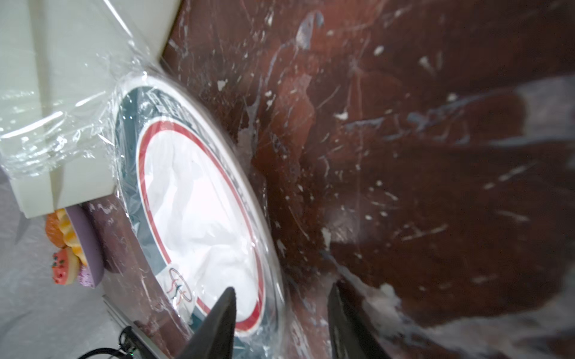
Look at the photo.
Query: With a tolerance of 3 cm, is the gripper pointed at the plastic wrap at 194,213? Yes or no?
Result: No.
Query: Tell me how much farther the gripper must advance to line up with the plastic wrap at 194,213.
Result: 5.1 cm in the pointing direction.
